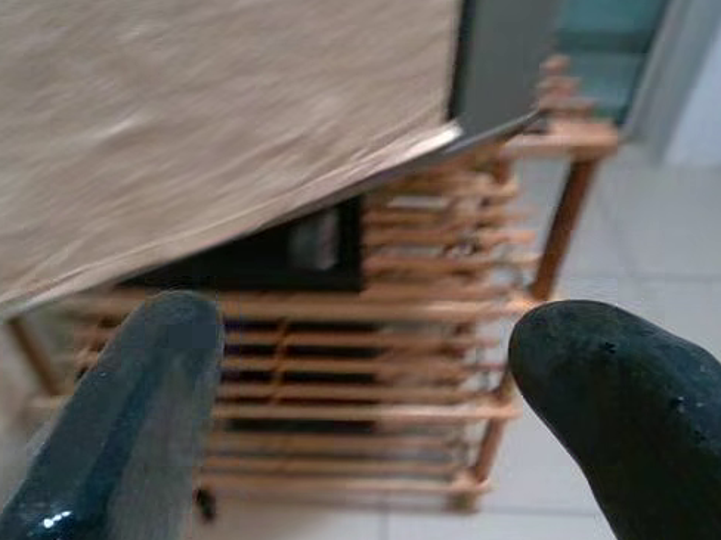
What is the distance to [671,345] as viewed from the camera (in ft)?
0.247

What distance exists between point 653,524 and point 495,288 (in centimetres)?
57.5

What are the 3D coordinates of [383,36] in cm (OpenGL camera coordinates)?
(1.5, 15.9, -40.8)

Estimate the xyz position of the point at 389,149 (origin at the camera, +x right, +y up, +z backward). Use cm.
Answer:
(2.1, 9.1, -45.1)

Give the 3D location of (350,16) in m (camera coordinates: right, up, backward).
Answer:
(-0.007, 0.169, -0.400)

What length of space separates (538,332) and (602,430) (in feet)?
0.062

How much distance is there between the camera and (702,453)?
6.3cm

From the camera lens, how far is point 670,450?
0.068 m

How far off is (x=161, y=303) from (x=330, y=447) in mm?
831

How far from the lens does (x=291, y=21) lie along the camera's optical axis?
1.307 feet

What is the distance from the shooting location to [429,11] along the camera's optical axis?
400mm

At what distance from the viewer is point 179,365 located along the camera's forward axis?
0.077m

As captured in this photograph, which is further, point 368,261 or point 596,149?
point 368,261

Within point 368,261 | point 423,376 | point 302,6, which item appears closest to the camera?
point 302,6

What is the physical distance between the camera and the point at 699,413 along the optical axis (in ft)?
0.213

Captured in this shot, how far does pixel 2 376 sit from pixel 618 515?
86.5 cm

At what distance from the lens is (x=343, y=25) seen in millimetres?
403

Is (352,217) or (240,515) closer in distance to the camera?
(352,217)

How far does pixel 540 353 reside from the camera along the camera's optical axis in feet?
0.311

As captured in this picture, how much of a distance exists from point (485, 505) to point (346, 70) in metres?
0.698

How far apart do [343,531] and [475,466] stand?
21.4cm

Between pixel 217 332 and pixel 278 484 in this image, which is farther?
pixel 278 484

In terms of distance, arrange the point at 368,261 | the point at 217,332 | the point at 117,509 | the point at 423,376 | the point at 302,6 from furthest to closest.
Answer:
the point at 423,376
the point at 368,261
the point at 302,6
the point at 217,332
the point at 117,509
